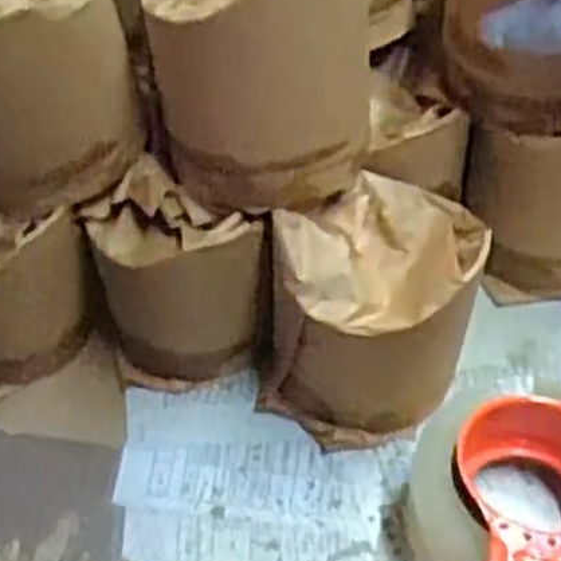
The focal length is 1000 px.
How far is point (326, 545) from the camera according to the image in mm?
507

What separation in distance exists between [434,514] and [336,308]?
11.9 cm

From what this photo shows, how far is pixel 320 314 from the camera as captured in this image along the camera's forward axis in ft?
1.591

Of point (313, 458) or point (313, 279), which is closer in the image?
point (313, 279)

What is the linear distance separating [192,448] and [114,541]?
0.222 feet

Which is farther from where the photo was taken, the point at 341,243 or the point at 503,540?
the point at 341,243

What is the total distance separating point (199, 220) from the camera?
516 millimetres

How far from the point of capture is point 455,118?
21.26 inches

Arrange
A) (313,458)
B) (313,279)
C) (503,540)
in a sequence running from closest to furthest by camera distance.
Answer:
(503,540) → (313,279) → (313,458)

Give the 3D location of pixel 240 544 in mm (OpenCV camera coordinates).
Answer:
(-20, 136, 508)

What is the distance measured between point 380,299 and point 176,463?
5.75 inches

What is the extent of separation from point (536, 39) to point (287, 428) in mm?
233

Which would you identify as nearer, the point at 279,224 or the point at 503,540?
the point at 503,540

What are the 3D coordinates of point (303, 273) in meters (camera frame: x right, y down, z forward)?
(0.011, -0.003, 0.489)

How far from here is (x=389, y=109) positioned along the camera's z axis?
0.597 meters

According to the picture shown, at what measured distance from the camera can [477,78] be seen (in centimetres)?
56.1

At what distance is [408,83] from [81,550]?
1.033 feet

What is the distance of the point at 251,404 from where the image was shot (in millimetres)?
560

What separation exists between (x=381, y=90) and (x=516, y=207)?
102 millimetres

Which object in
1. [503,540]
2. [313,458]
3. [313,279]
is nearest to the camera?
[503,540]

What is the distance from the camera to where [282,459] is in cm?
53.9

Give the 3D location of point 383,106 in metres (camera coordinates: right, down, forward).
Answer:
(0.059, -0.099, 0.597)

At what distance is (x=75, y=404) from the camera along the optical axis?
0.564 meters
